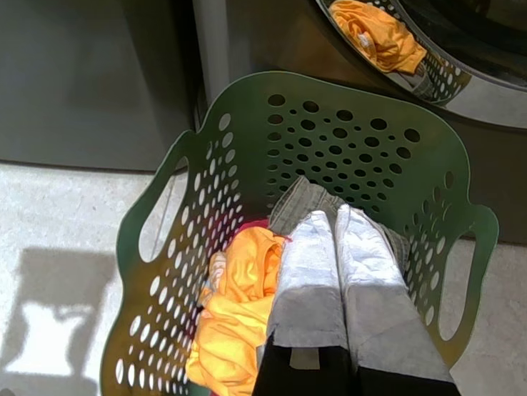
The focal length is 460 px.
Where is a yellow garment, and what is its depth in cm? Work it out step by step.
Position in the image: (236, 306)
Endpoints: (215, 393), (255, 227)
Size in the image = √((255 - 215)² + (393 - 227)²) = 171 px
Actual size ≈ 20.9 cm
Depth = focal length × actual size / size in the image = 460 × 20.9 / 171 = 56.2 cm
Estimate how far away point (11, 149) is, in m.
0.717
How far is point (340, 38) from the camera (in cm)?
42.5
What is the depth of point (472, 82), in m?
0.428
